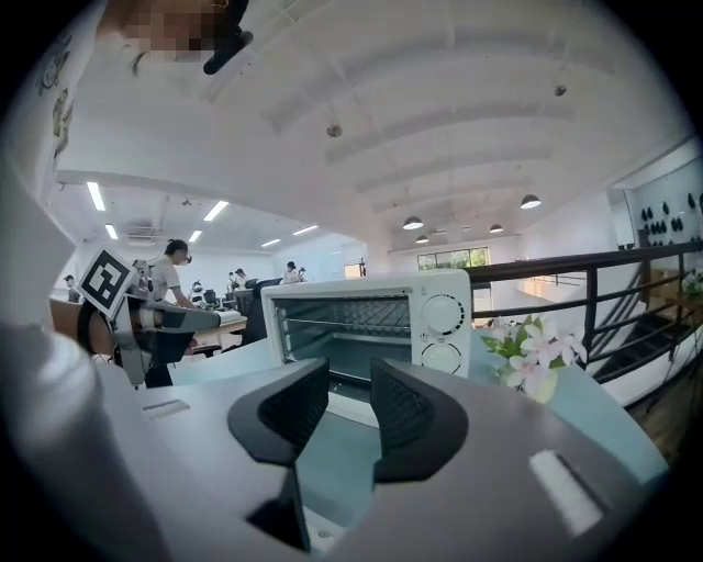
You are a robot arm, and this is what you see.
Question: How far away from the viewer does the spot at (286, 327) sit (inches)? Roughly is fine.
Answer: Roughly 16 in

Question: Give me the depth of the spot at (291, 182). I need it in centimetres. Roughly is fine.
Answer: Roughly 279 cm

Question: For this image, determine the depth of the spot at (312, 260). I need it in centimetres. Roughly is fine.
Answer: Roughly 568 cm

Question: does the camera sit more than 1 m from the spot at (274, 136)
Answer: Yes

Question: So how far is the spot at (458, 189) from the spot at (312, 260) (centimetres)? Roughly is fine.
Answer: Roughly 511 cm

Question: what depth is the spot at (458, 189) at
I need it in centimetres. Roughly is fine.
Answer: Roughly 388 cm

